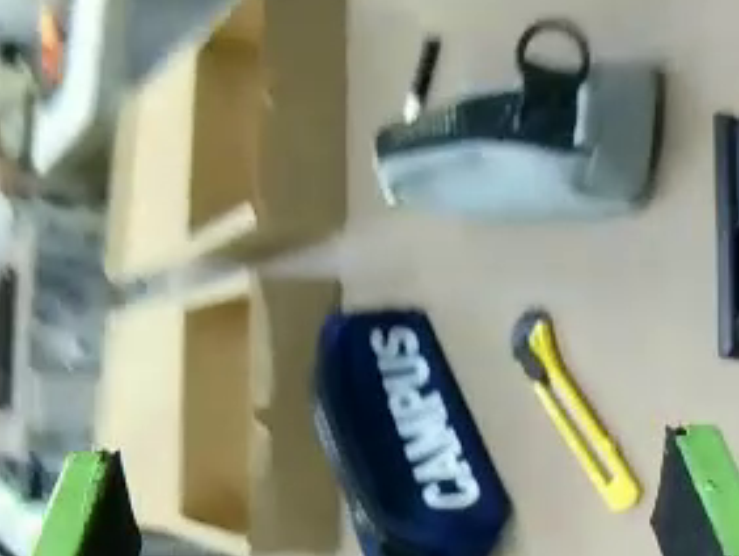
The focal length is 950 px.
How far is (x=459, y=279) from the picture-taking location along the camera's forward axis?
68.9 cm

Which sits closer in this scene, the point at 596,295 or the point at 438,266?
the point at 596,295

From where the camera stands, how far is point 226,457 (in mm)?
962

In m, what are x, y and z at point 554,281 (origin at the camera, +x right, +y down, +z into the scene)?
(0.117, 0.003, 0.598)

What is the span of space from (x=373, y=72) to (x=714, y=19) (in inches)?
15.08

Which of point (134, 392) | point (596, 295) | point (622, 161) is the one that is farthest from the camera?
point (134, 392)

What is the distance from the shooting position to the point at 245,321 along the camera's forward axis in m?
0.991

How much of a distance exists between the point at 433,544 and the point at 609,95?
0.959ft

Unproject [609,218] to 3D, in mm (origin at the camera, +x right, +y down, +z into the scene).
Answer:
(143, -34, 559)

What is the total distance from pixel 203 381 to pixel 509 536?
44.0 centimetres

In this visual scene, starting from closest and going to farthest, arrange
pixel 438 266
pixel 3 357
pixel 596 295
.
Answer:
pixel 596 295, pixel 438 266, pixel 3 357

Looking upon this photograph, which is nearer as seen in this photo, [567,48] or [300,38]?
[567,48]

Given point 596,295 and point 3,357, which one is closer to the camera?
point 596,295

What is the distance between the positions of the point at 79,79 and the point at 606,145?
65.02 inches

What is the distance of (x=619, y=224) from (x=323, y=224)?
0.346 metres

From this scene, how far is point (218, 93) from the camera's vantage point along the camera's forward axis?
1.011 metres

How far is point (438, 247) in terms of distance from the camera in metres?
0.714

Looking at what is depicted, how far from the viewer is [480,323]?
2.177 feet

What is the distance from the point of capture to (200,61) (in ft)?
3.293

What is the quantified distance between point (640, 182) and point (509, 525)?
24.5cm

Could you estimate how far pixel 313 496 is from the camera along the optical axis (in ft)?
2.648

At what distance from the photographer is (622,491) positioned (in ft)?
1.712

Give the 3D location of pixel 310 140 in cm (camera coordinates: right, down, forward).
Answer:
(-5.2, -12.2, 84.5)
